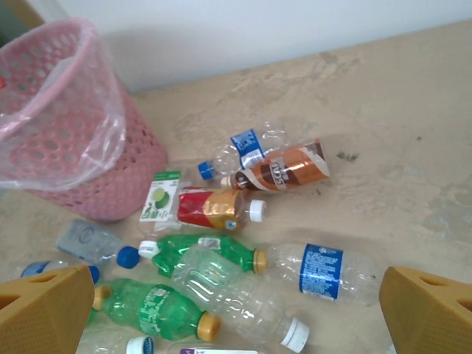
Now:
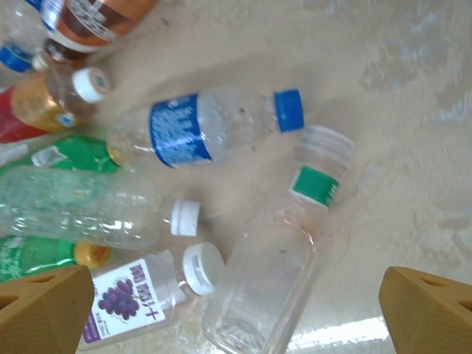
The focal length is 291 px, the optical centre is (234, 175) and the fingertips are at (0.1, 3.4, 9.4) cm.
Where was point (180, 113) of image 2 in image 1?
[327, 259]
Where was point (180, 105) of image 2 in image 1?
[328, 253]
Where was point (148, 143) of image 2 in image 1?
[298, 268]
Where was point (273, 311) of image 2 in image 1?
out of view
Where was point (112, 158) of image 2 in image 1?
[253, 264]
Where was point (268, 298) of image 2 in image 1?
out of view
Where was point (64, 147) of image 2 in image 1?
[223, 242]
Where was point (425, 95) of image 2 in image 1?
out of view
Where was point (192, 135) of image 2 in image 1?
[333, 277]
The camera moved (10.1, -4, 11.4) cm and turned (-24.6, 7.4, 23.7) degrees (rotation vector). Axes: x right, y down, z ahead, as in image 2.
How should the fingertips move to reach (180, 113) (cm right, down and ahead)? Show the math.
Match in image 1: (327, 259)
Lens distortion: small
Without the rotation = (327, 259) rotated by (24.6, -7.4, -23.7) degrees = (287, 99)
Parallax in x = 287 − 180 = 107 px
Pixels from centre = 287 − 234 = 53 px
Depth = (focal length × move right − pixels from centre × move ahead) / parallax = (291 × 10.1 − 53 × 11.4) / 107 = (2939.1 − 604.2) / 107 = 2334.9 / 107 = 21.8 cm
Right of the camera = (x − centre x) × depth / focal length = (180 − 234) × 21.8 / 291 = -4.0 cm
Down from the camera = (y − centre y) × depth / focal length = (113 − 175) × 21.8 / 291 = -4.6 cm
From the fingertips = (right, down, depth) − fingertips = (-4.0, -4.6, 21.8) − (0.1, 3.4, 9.4) = (-4.1, -8.0, 12.4) cm
Is that point where the fingertips would close? no
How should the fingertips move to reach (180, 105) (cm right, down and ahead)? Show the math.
Match in image 1: (328, 253)
Lens distortion: small
Without the rotation = (328, 253) rotated by (24.6, -7.4, -23.7) degrees = (286, 93)
Parallax in x = 286 − 180 = 106 px
Pixels from centre = 286 − 234 = 52 px
Depth = (focal length × move right − pixels from centre × move ahead) / parallax = (291 × 10.1 − 52 × 11.4) / 106 = (2939.1 − 592.8) / 106 = 2346.3 / 106 = 22.1 cm
Right of the camera = (x − centre x) × depth / focal length = (180 − 234) × 22.1 / 291 = -4.1 cm
Down from the camera = (y − centre y) × depth / focal length = (105 − 175) × 22.1 / 291 = -5.3 cm
From the fingertips = (right, down, depth) − fingertips = (-4.1, -5.3, 22.1) − (0.1, 3.4, 9.4) = (-4.2, -8.7, 12.7) cm
Is that point where the fingertips would close? no
